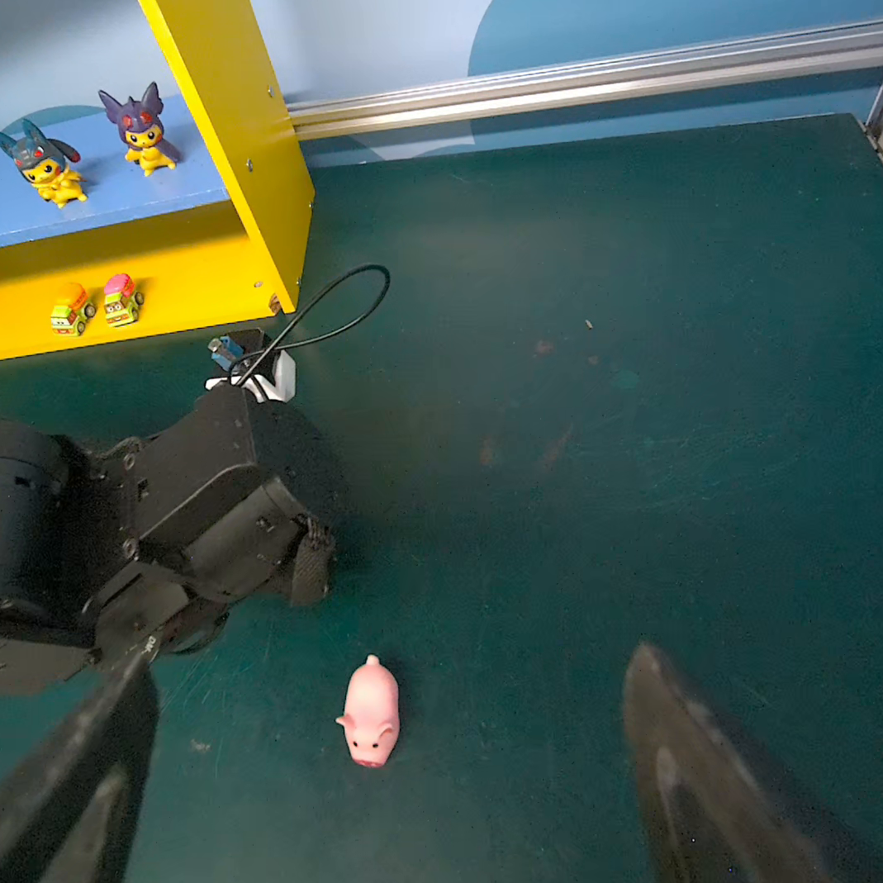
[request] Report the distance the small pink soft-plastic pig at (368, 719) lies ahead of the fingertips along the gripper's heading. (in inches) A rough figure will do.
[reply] 5
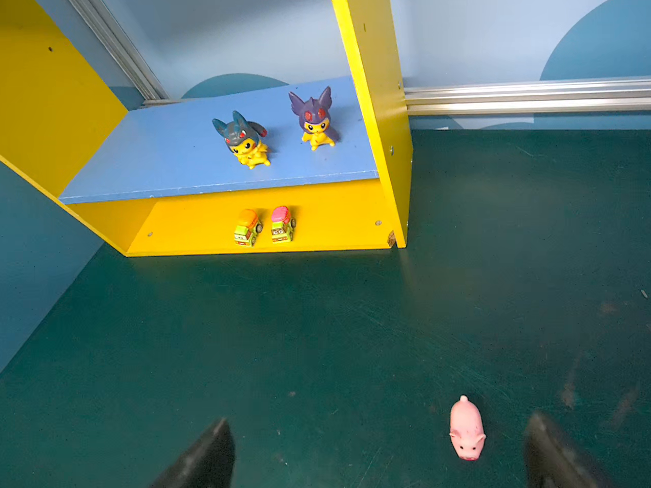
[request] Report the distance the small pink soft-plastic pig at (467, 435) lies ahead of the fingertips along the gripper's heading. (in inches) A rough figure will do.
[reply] 6
